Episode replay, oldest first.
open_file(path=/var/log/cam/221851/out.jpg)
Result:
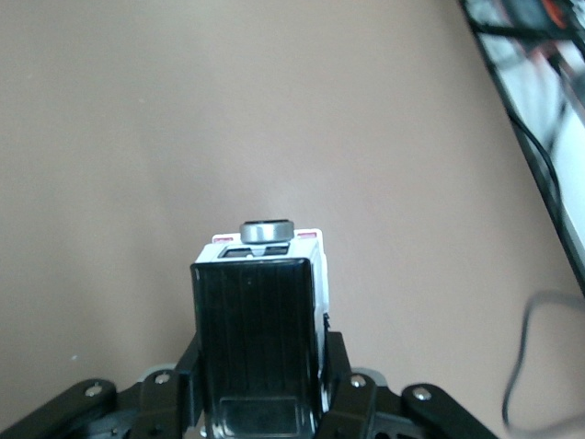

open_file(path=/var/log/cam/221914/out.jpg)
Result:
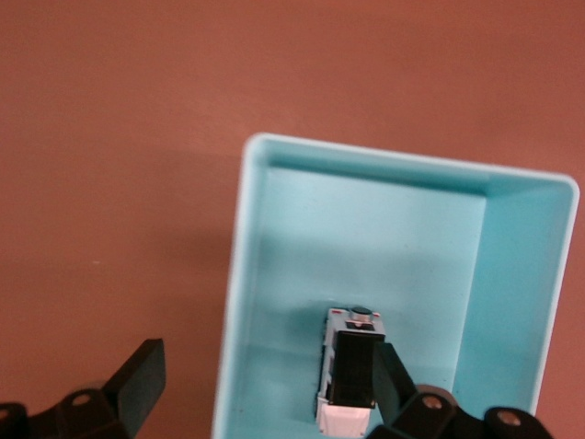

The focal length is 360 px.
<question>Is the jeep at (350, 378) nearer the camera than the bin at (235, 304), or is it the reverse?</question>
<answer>bin</answer>
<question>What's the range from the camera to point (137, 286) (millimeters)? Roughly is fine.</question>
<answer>354</answer>
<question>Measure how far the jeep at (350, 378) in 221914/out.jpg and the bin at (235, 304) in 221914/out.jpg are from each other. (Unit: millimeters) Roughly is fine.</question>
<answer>127</answer>
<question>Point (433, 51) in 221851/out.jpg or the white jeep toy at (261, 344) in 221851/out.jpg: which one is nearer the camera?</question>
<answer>white jeep toy at (261, 344) in 221851/out.jpg</answer>
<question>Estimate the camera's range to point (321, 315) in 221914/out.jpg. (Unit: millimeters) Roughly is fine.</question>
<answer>361</answer>
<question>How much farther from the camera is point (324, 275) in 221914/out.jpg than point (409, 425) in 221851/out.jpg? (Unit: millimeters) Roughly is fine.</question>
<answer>256</answer>
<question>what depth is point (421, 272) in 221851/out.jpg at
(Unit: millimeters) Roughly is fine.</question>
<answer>329</answer>
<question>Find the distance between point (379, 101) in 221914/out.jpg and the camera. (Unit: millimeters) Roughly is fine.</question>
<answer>344</answer>
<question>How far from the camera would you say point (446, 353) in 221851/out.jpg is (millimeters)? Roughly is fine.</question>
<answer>323</answer>
